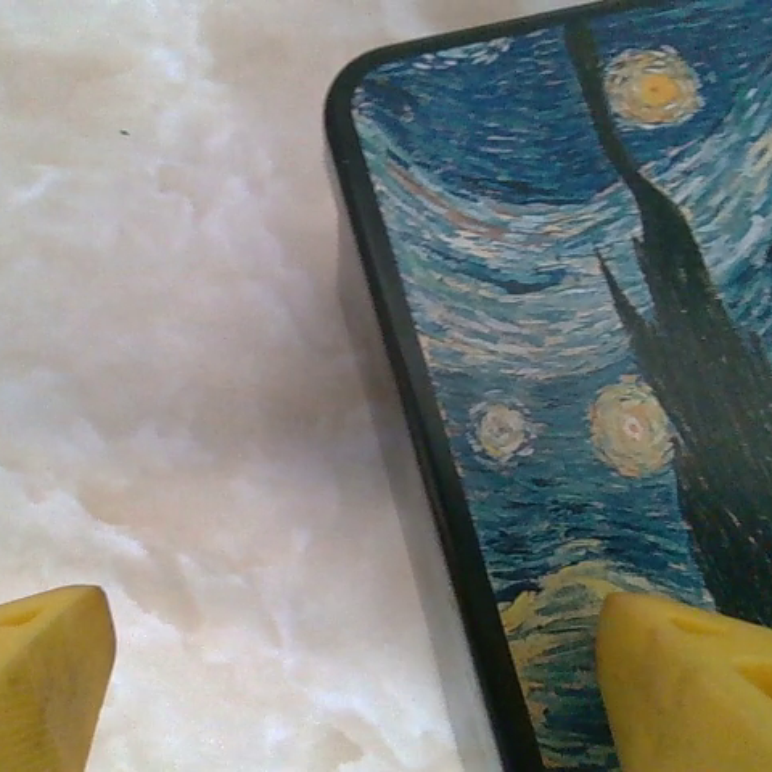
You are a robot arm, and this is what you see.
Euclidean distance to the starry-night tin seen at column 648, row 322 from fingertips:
7 cm
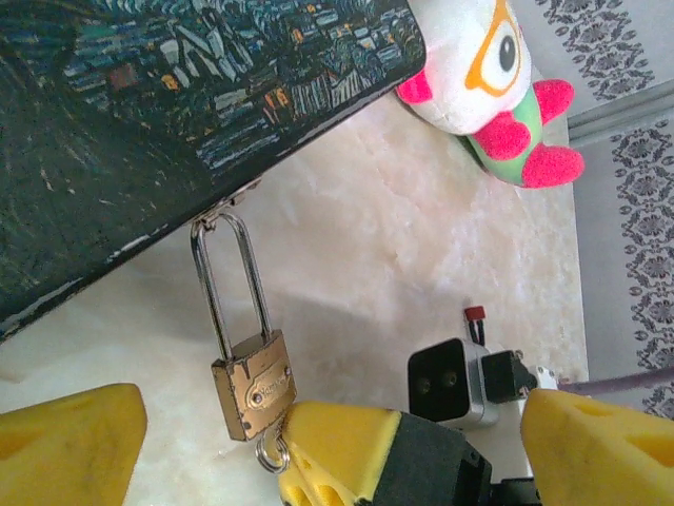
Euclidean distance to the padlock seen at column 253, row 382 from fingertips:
5 cm
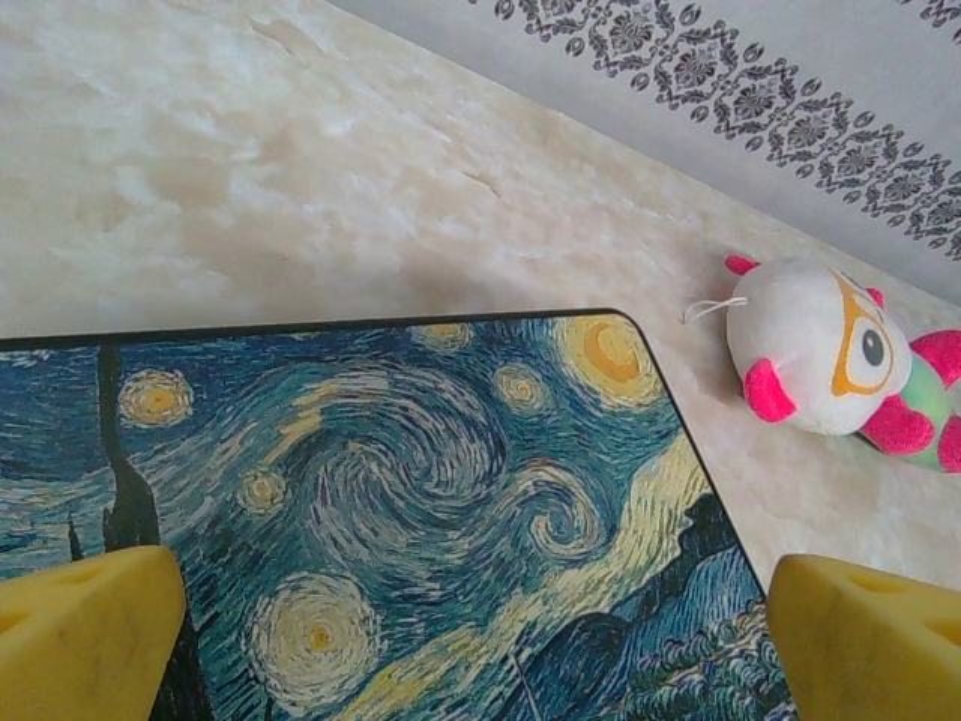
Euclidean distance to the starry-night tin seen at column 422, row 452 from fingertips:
9 cm
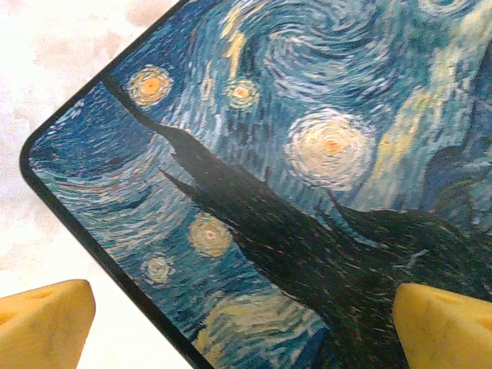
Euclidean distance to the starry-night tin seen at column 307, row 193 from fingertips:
4 cm
